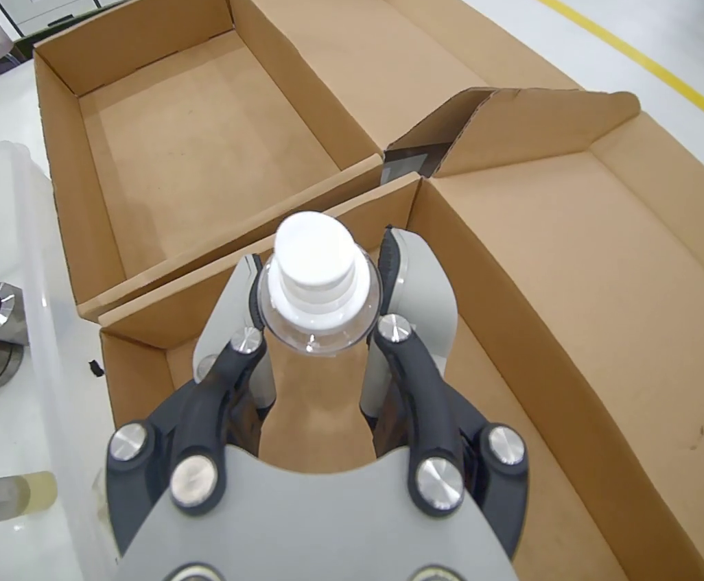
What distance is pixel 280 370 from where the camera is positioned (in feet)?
0.757

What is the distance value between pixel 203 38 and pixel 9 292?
1.101 feet

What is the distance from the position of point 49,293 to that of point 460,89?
35.6 centimetres

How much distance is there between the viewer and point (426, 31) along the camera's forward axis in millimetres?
363

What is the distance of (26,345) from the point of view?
22.6 cm

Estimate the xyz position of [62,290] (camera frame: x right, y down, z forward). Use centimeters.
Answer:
(-16.0, 0.1, 16.7)

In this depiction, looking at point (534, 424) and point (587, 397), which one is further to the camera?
point (534, 424)

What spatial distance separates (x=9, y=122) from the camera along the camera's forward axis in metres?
0.323

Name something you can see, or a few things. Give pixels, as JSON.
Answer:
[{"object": "white cap", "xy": [314, 251]}]

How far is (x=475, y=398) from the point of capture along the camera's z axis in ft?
0.730

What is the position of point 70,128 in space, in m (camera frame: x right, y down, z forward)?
(-0.271, -0.153, 0.273)

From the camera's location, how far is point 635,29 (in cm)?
127.1

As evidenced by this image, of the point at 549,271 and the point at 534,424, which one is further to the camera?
the point at 534,424

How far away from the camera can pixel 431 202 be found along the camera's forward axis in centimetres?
20.7

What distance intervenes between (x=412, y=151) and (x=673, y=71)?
1.768 metres

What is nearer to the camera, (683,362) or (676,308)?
(683,362)

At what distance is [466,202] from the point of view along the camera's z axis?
19.8 cm

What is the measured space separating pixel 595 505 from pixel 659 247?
188 millimetres
